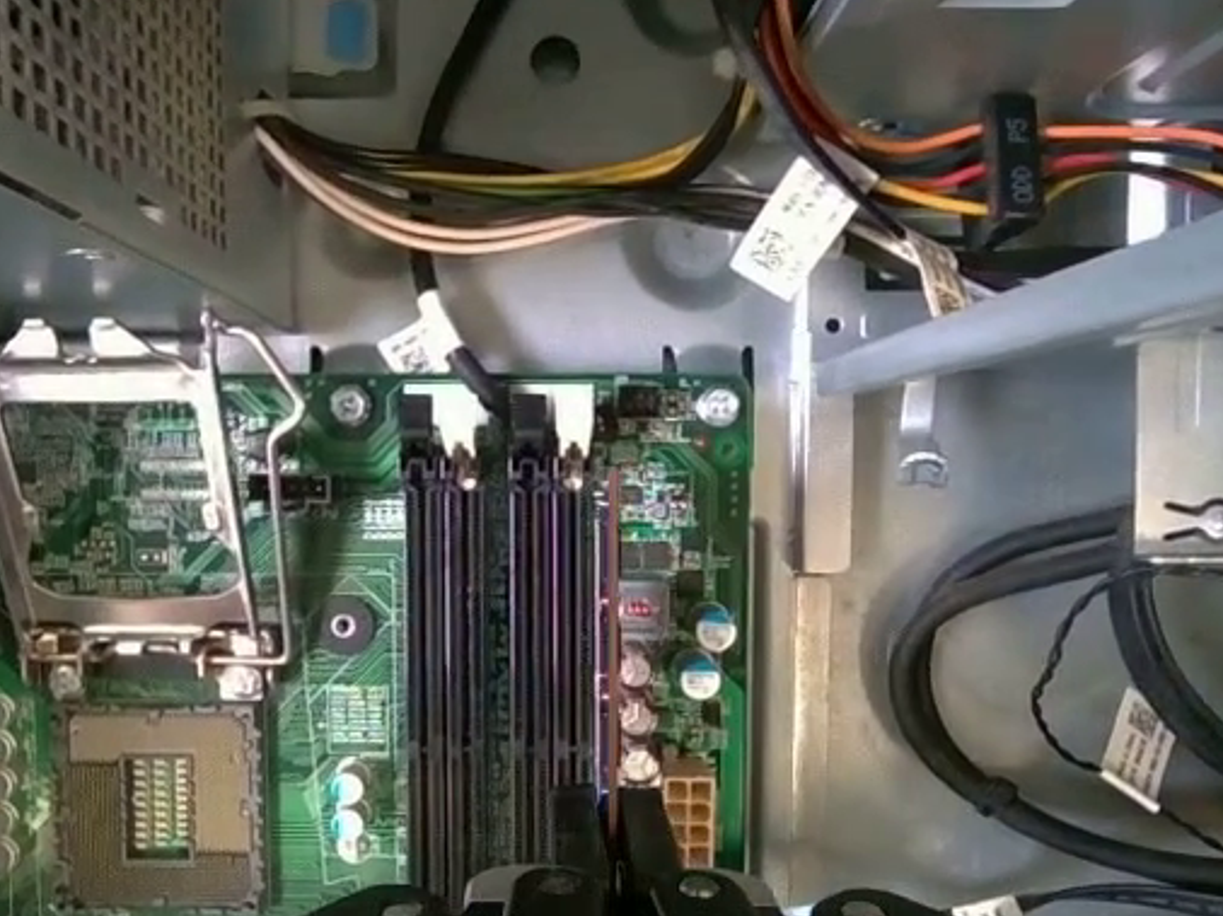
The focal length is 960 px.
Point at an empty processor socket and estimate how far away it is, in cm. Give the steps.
Pixel: (158, 813)
Edge pixels: (59, 808), (259, 808)
Span in pixels = 259 − 59 = 200 px
Physical span ≈ 4.1 cm
Distance = focal length × physical span ÷ span in pixels = 960 × 4.1 ÷ 200 = 19.7 cm
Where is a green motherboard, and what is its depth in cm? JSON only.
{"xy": [351, 658], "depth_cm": 19.1}
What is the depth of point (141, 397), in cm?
16.6
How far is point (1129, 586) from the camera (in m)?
0.18
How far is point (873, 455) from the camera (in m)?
0.20
